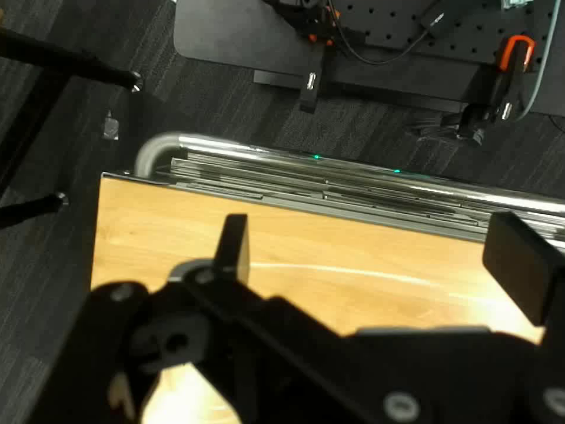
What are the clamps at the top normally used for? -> Holding things firmly in place
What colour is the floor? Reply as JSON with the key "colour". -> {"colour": "dark grey"}
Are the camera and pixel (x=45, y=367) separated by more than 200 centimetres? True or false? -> False
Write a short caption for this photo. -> Gripper above a wooden surface with a metal rail
